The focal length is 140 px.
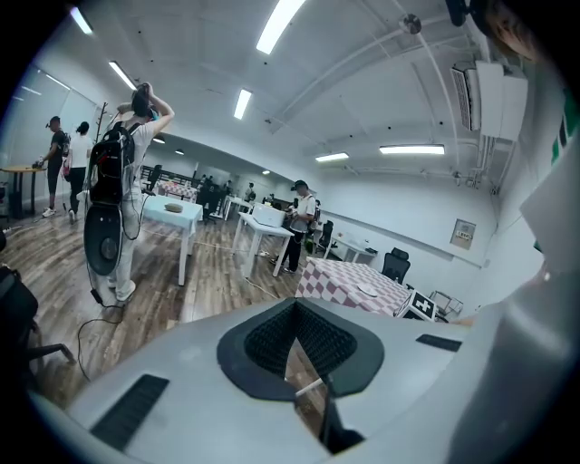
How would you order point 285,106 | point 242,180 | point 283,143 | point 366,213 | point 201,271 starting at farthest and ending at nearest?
1. point 242,180
2. point 283,143
3. point 366,213
4. point 285,106
5. point 201,271

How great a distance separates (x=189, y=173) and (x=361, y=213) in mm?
5949

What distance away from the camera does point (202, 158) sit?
3975 millimetres

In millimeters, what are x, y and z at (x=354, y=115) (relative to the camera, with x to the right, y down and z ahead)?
(1271, -2446, 2211)

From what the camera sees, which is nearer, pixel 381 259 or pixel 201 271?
pixel 201 271

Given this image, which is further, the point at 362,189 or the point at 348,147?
the point at 362,189

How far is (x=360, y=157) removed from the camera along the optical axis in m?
3.498

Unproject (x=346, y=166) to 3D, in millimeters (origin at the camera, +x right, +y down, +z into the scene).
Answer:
(1651, -2075, 3905)

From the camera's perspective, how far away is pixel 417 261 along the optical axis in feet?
8.157

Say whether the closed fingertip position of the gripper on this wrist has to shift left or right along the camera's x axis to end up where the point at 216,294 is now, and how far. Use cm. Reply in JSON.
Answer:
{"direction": "left", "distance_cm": 83.7}

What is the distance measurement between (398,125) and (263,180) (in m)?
4.659

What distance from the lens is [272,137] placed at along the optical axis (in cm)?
403.4

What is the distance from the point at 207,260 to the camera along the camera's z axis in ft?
5.930

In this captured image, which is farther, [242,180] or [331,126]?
[242,180]

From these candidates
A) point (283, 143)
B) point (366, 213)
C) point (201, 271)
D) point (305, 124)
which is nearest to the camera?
point (201, 271)

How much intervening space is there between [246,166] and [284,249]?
164.67 inches

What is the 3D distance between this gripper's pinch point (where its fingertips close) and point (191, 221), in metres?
1.296

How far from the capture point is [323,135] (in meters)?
3.386

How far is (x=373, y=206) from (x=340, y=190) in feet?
4.922

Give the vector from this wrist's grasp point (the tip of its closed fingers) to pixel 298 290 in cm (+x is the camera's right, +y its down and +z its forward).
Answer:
(3.4, 46.1, 105.0)

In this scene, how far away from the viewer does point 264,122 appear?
11.476 ft

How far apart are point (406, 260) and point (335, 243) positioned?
2.403 m

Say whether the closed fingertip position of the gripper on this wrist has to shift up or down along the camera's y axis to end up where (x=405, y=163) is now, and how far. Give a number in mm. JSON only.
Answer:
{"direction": "up", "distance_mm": 1752}

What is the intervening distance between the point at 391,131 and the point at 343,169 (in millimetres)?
2122

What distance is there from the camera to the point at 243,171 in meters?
4.758

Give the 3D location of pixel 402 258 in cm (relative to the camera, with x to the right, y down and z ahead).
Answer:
(200.0, 48.4, 211.5)

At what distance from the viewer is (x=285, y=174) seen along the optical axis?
465.9 centimetres
